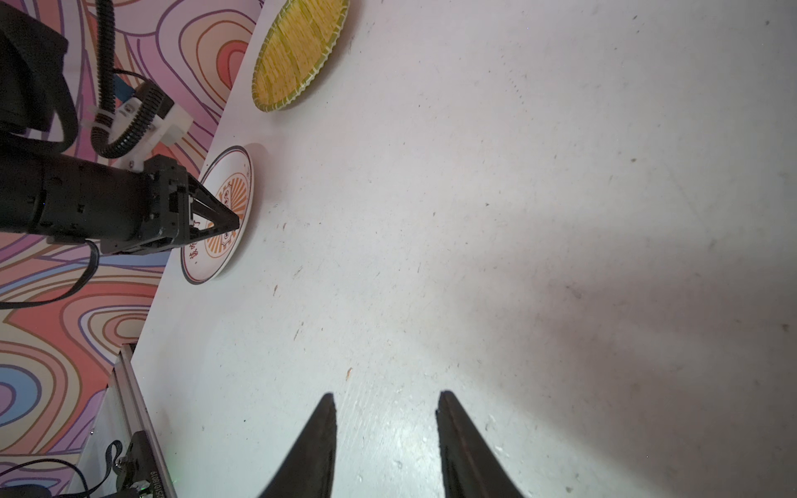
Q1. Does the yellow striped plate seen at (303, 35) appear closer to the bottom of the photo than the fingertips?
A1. No.

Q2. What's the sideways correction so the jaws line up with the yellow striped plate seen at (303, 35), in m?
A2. For the yellow striped plate seen at (303, 35): 0.113 m to the left.

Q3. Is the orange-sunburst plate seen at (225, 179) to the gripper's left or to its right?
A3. Left!

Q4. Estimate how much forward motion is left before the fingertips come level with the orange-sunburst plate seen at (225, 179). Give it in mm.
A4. Something like 334 mm.

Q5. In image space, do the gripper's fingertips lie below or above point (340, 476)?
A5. The gripper's fingertips appear above point (340, 476) in the shot.

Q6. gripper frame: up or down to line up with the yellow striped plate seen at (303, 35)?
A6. In the end effector's frame, pointing straight at the yellow striped plate seen at (303, 35) requires the gripper to move up.

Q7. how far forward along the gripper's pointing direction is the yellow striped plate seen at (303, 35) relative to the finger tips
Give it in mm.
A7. About 374 mm, forward only.

